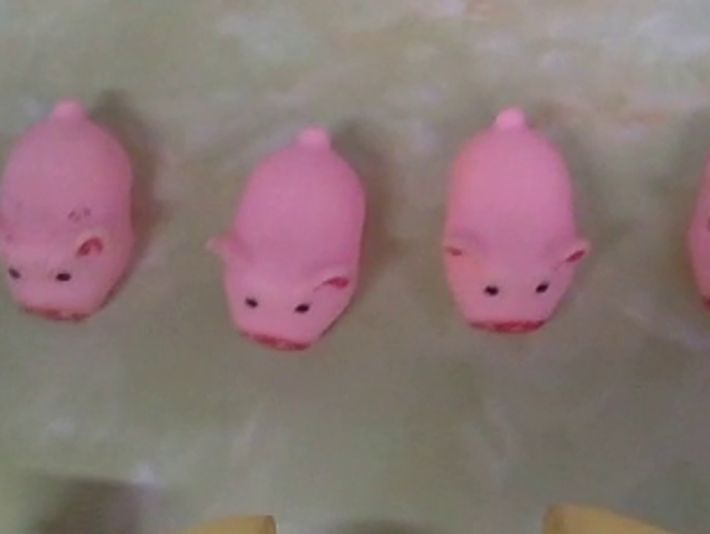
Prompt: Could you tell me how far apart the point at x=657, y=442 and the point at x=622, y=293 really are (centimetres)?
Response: It's about 3.6 centimetres.

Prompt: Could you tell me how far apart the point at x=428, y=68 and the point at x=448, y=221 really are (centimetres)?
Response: It's about 5.2 centimetres.

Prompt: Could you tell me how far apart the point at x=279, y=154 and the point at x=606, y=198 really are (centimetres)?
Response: It's about 8.3 centimetres.

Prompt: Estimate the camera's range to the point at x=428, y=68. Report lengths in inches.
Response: The camera is 9.3 inches from the point at x=428, y=68.

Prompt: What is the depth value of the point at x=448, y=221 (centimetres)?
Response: I'd say 20.7 centimetres.

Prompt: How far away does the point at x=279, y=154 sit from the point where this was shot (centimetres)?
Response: The depth is 21.1 centimetres.

